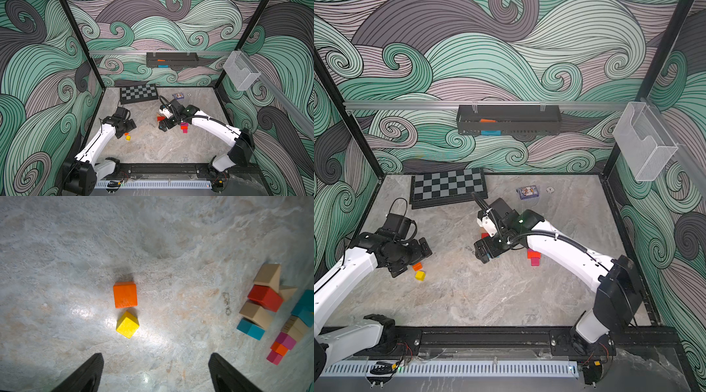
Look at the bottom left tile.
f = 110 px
<question>Please give the three-axis offset from the jaws to the orange cube at (125, 294). (Unit: meters) Leave out the unit. Positive means left and down and forward.</question>
<answer>+0.039, -0.025, +0.067</answer>
<question>Verify: TCP axis passes within 0.02 m of the yellow cube at (127, 324). Return a boolean.</question>
<answer>false</answer>
<question>What is the forward (approach-axis) distance from the jaw tips to the yellow cube at (127, 324), in meters? Leave out the unit.</question>
<answer>0.063</answer>
